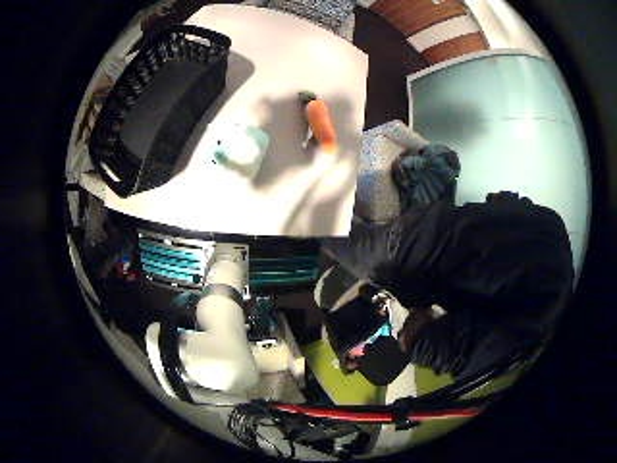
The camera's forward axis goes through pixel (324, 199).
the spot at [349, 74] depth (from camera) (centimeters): 43.8
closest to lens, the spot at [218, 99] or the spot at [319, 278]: spot at [218, 99]
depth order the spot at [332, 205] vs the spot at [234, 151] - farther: spot at [332, 205]
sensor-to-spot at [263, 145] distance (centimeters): 26.2
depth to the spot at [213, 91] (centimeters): 21.9
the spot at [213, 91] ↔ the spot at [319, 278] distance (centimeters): 149.4
